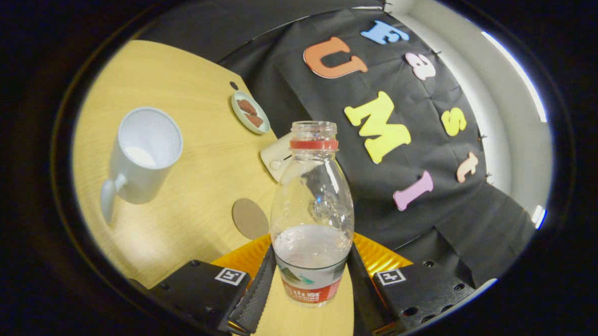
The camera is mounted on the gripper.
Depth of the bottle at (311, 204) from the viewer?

9.5 cm.

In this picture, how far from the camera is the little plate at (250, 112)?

57.4 cm.

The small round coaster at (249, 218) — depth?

28.0 cm.

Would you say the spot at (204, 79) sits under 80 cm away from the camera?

Yes.

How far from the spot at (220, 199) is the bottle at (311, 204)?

21.7 cm.

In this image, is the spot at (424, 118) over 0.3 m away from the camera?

Yes.

